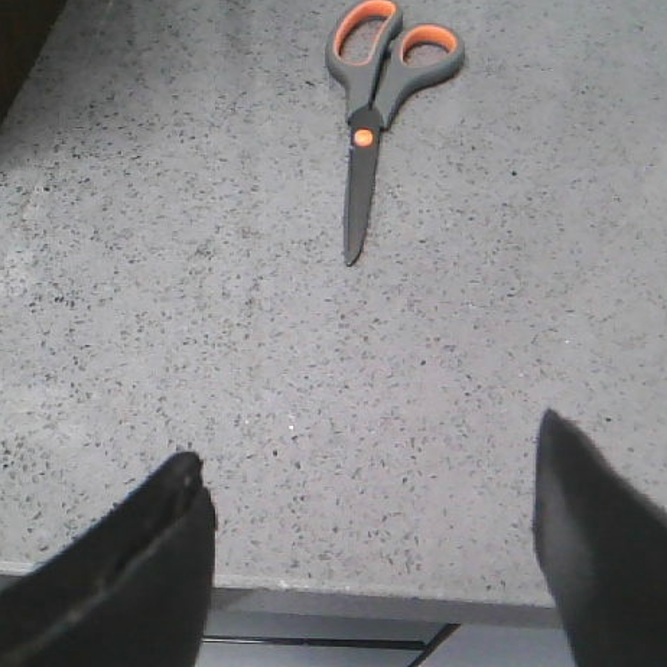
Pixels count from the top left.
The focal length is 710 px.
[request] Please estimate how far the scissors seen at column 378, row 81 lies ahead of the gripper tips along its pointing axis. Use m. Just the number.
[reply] 0.324
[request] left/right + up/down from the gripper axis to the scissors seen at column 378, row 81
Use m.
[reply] right: 0.003, up: 0.047
